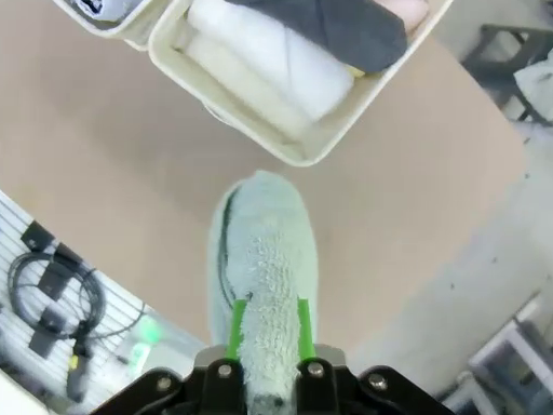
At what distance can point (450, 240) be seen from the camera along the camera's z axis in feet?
1.923

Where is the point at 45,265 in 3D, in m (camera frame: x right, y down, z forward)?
(-0.483, 0.119, 0.721)

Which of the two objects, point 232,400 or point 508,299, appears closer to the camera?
point 232,400

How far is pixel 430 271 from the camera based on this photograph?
60.0 centimetres

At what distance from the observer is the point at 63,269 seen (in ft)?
2.354

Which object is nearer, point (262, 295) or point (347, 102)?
point (262, 295)

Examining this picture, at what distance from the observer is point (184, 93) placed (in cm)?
50.8

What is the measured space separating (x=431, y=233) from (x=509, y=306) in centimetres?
154.2

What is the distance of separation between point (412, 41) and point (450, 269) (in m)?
1.490

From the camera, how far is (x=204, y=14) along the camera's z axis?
0.408m

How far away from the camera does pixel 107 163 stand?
0.532 m

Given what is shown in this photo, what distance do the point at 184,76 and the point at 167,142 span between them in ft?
0.518

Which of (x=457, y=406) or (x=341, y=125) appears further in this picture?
(x=457, y=406)

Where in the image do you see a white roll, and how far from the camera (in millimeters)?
(268,53), 423 millimeters

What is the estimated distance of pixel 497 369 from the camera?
1.772 metres

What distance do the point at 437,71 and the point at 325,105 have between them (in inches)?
7.86

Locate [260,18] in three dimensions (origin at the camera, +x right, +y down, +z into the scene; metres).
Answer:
(-0.016, -0.211, 0.406)

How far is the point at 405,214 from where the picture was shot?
0.570 metres
